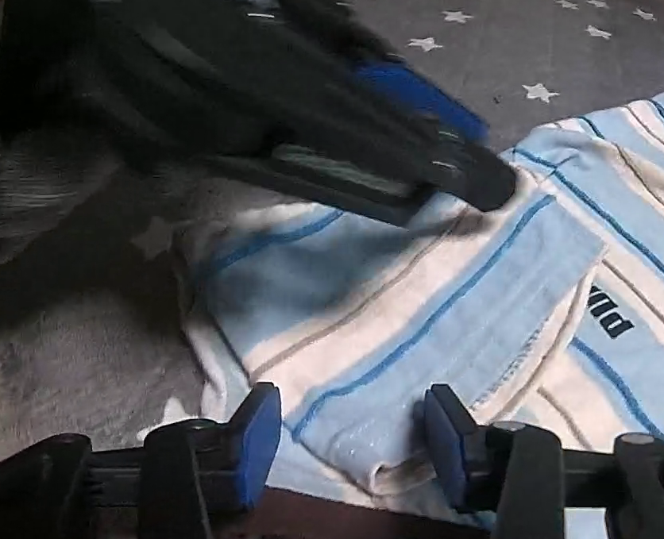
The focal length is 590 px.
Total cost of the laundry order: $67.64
Which is closer: the spot at x=367, y=534, the dark logo at x=613, y=320? -> spot at x=367, y=534
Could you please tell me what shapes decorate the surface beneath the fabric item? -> It is decorated with pale star shapes.
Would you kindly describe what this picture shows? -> A gripper's jaws and another dark robotic-looking device are near a folded, striped piece of clothing lying on a soft-looking surface.
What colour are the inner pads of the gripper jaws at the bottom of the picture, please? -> Dark blue
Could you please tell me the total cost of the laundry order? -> $67.64
